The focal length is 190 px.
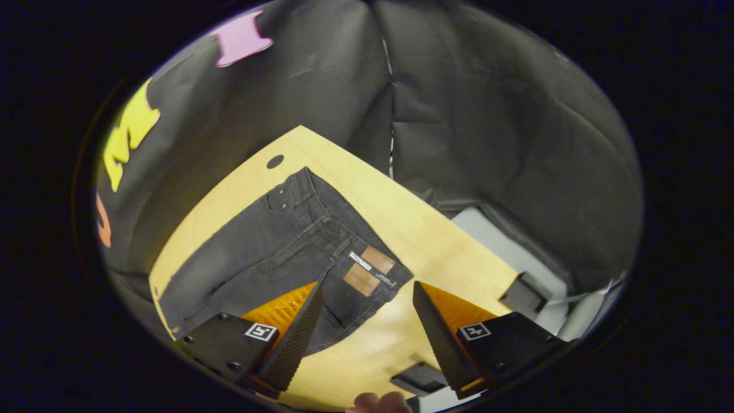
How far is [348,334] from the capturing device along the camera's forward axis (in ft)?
0.561

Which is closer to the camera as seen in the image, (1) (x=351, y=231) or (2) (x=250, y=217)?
(1) (x=351, y=231)

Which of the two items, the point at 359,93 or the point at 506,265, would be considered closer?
the point at 506,265

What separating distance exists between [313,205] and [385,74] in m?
0.771

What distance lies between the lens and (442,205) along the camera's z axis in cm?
117.7

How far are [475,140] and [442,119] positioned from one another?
0.185 metres

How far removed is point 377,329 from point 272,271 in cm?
17.4

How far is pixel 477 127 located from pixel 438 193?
572 mm

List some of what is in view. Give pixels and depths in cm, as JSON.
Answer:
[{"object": "jeans", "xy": [274, 247], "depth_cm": 25.8}, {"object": "waist", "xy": [338, 229], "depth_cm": 25.4}]

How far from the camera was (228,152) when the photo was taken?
494mm

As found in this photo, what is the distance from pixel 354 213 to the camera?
27.0 centimetres

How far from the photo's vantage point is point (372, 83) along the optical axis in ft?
2.037

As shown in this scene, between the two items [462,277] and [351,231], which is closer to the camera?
[462,277]

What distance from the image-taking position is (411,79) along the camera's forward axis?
22.87 inches

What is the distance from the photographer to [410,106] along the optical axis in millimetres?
705

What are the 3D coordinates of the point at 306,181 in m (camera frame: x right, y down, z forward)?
(-0.116, -0.063, 0.329)

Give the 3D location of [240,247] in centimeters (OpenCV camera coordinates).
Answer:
(-23.6, 7.7, 27.5)

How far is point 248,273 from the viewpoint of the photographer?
0.239 m
